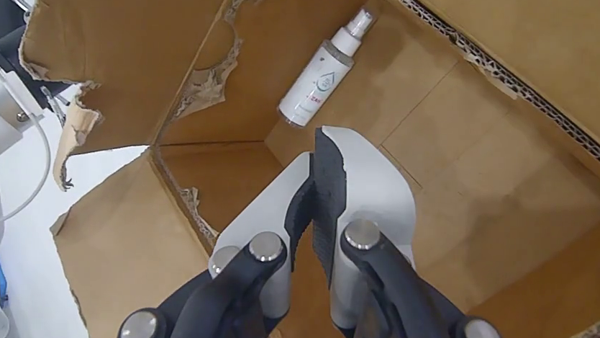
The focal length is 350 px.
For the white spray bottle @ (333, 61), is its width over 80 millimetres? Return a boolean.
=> false
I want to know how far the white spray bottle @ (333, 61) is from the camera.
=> 34.4 centimetres
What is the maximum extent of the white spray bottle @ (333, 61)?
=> 13.9 centimetres
